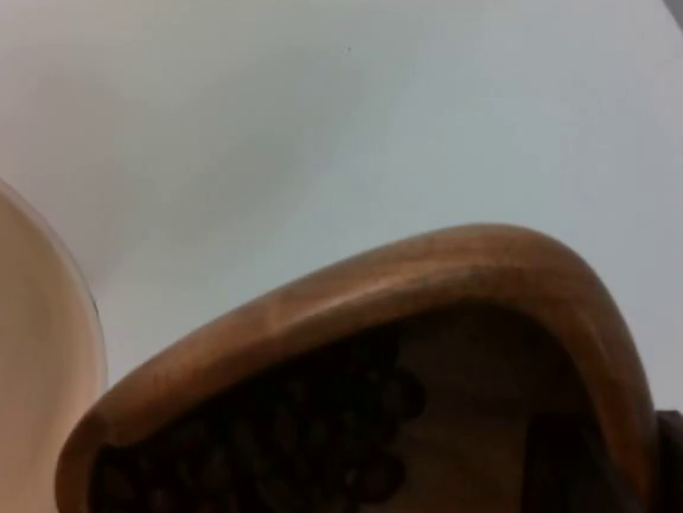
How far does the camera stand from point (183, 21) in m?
0.364

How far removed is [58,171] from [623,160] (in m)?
0.362

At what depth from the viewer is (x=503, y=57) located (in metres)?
0.455

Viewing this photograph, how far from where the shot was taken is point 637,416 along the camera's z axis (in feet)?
0.353

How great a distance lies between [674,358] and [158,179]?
37.7 cm

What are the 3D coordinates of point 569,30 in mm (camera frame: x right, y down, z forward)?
(149, -147, 481)

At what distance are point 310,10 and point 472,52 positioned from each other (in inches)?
4.26

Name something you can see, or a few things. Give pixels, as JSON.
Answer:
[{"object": "cup", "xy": [343, 308]}]

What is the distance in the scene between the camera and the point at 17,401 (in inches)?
12.67

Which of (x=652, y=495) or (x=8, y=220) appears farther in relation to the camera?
(x=8, y=220)

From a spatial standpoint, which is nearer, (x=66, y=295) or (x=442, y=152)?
(x=66, y=295)

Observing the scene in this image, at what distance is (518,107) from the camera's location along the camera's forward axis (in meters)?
0.459

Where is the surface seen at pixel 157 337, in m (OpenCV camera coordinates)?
(-0.090, 0.040, 0.351)

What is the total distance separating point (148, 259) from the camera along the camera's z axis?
1.150ft

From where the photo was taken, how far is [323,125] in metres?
0.397

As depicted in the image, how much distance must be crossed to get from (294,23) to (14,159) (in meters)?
0.160

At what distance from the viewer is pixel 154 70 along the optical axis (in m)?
0.356
